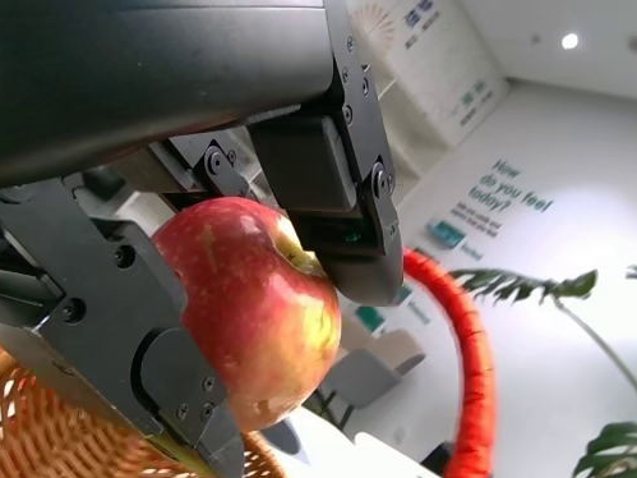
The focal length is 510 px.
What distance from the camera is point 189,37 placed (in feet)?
0.232

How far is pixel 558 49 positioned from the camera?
3.379 metres

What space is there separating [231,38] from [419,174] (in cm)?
441.0

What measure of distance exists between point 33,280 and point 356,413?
352.9 cm

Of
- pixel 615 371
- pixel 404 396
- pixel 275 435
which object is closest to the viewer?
pixel 275 435

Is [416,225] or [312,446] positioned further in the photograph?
[416,225]

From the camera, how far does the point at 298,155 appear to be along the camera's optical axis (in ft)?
0.426

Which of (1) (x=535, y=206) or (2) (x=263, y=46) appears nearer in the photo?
(2) (x=263, y=46)

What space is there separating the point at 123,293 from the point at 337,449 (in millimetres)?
607

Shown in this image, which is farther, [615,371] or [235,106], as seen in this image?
[615,371]

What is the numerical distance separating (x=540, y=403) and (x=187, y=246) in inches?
116.26

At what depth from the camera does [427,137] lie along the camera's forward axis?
427.7 cm

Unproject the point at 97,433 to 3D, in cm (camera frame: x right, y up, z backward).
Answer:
(-10.9, -9.6, -25.4)

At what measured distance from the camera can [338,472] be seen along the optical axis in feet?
1.906

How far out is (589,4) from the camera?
2.876 meters

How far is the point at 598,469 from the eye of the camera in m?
1.335

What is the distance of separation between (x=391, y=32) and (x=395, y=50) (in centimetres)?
13.2

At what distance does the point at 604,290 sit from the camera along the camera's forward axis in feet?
9.071

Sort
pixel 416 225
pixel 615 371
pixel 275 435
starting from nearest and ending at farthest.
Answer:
pixel 275 435, pixel 615 371, pixel 416 225

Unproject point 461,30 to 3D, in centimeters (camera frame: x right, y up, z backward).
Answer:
(110.9, 162.3, -384.7)

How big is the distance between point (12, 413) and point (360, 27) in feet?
12.396

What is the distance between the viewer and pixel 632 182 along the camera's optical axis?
2.981 meters

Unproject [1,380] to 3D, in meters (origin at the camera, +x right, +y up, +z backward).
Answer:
(-0.134, -0.060, -0.217)
